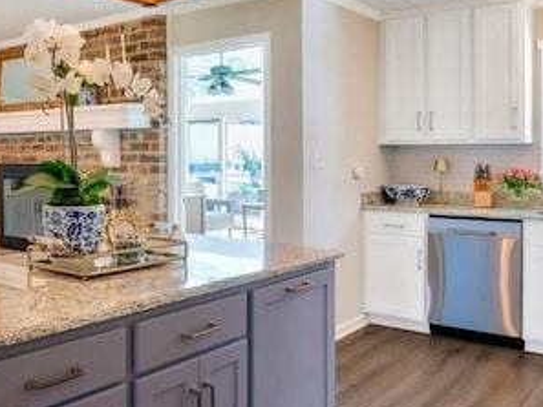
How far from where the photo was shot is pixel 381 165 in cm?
536

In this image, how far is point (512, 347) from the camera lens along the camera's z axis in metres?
4.68

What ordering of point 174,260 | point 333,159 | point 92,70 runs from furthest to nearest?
point 333,159
point 174,260
point 92,70

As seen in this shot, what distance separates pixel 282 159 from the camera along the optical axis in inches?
171

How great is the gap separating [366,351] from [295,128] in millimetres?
1538

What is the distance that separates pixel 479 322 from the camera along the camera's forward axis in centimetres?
473

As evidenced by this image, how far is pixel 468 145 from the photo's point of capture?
5209mm

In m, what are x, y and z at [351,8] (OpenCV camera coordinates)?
(0.56, -1.42, 4.79)

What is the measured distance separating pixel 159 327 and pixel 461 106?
3.73 meters

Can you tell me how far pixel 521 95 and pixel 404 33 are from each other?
944 millimetres

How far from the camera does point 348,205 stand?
4.88 meters

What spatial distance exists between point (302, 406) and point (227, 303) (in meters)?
0.66

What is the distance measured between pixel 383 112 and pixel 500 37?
0.95 meters

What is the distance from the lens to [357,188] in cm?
501

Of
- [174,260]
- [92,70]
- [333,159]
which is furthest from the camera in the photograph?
[333,159]

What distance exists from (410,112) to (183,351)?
12.1ft

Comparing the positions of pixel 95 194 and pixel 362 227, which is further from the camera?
pixel 362 227

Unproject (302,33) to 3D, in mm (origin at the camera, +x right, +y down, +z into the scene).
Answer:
(189, -1096, 4201)

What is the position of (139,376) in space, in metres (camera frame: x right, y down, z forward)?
(-0.36, 0.48, 1.76)

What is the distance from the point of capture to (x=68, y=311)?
1.61 meters

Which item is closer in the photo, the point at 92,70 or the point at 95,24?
the point at 92,70

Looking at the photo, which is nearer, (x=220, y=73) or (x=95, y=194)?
(x=95, y=194)

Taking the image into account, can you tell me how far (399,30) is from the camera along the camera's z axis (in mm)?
5147
